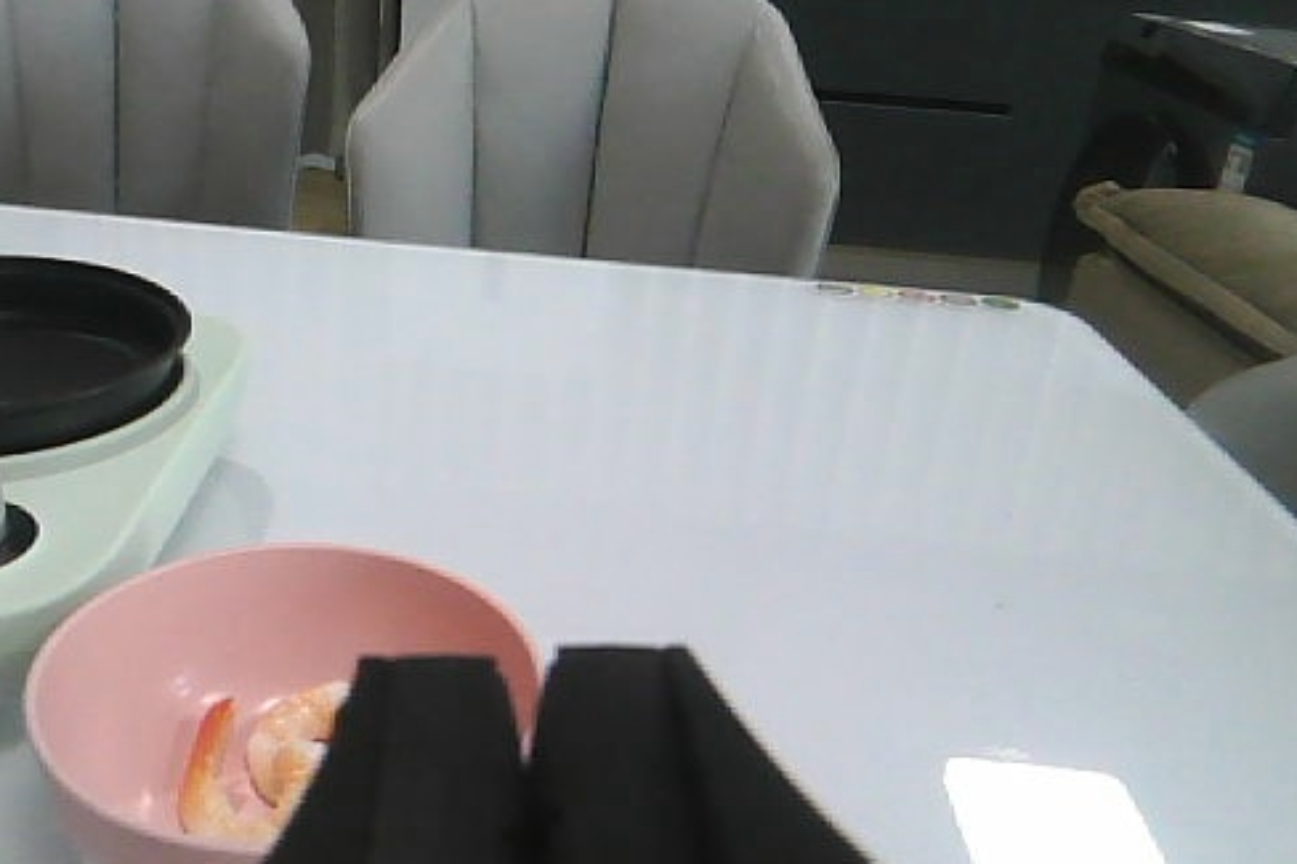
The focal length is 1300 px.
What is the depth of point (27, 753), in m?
0.393
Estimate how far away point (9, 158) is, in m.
1.700
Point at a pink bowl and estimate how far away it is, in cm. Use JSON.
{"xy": [251, 623], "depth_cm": 39.0}
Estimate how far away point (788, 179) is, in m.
1.223
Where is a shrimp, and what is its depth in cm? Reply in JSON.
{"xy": [293, 729], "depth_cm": 37.6}
